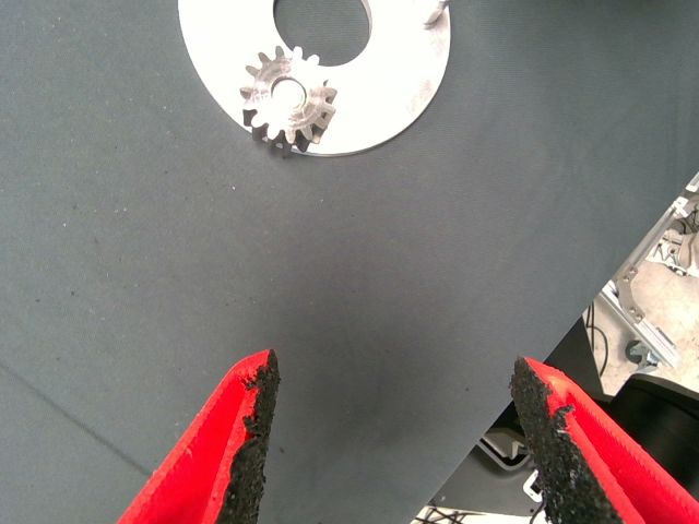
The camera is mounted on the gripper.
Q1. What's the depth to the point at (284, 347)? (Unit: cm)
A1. 21.7 centimeters

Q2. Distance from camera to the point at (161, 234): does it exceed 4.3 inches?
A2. yes

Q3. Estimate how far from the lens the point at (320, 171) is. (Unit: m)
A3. 0.219 meters

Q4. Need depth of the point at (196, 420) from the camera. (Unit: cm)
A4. 7.4 centimeters

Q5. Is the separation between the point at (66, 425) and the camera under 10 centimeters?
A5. no

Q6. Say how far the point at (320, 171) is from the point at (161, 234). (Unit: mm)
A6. 84 millimeters

